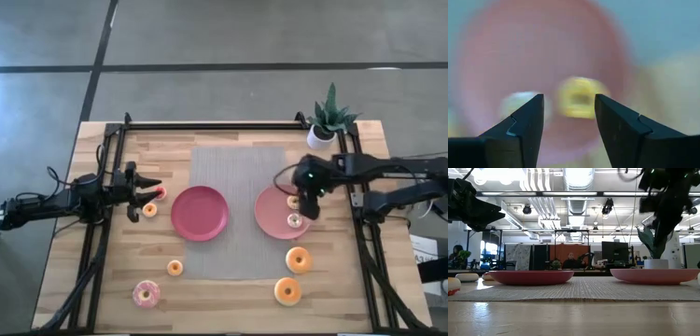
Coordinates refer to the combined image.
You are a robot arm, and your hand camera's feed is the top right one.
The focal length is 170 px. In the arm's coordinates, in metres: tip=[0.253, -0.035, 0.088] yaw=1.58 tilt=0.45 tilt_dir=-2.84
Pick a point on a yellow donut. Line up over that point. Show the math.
Yellow donut: at (578, 97)
Going straight down, the gripper lands at: (576, 97)
Error right in the picture ≈ 0.003 m
Error up in the picture ≈ 0.000 m
Picture right, in the arm's axes = (cos(yaw), sin(yaw)) = (cos(1.58), sin(1.58)) = (-0.009, 1.000)
Picture up, in the arm's axes = (-sin(yaw), cos(yaw)) = (-1.000, -0.009)
Move = error right × picture right + error up × picture up = 0.003 × (-0.009, 1.000) + 0.000 × (-1.000, -0.009) = (0.000, 0.003) m
New position = tip + move = (0.253, -0.035) + (0.000, 0.003) = (0.253, -0.032) m
Distance to move = √(0.000² + 0.003²) = 0.003 m
Already lined up (within 0.02 m)? 0.003 < 0.02, so yes
